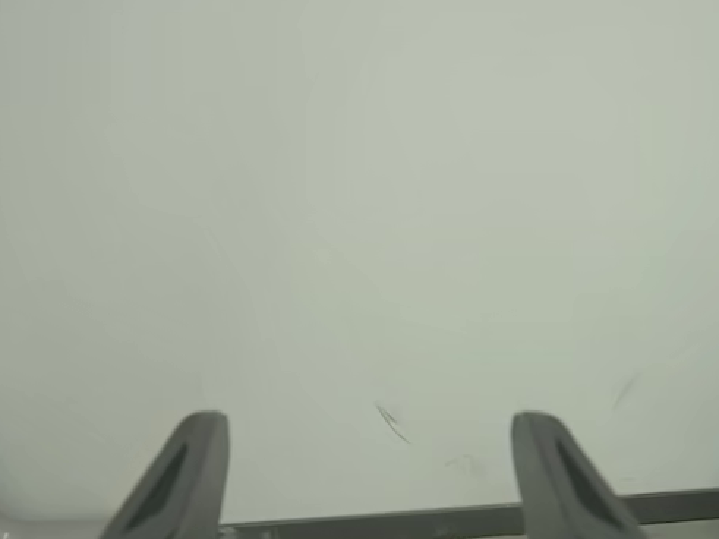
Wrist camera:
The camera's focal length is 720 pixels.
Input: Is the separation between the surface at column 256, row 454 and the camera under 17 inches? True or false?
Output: false
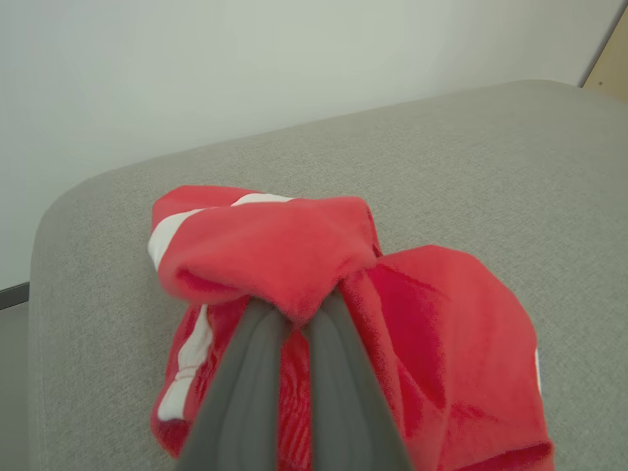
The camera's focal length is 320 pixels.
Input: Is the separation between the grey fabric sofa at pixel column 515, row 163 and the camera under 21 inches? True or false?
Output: true
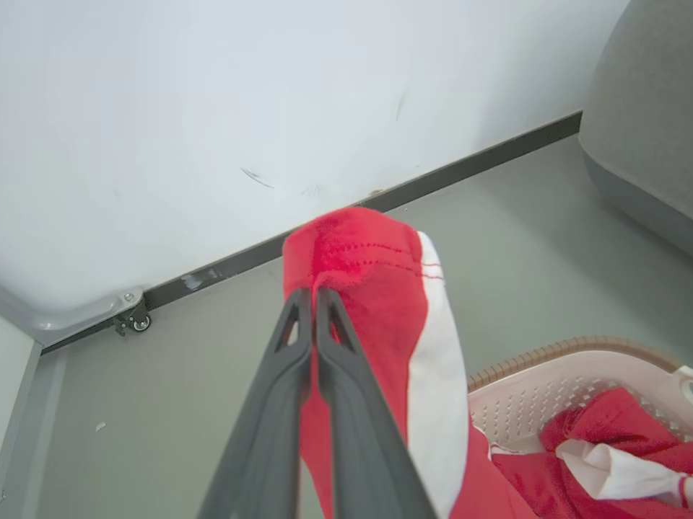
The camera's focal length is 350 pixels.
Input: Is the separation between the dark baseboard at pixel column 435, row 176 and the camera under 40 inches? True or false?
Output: true
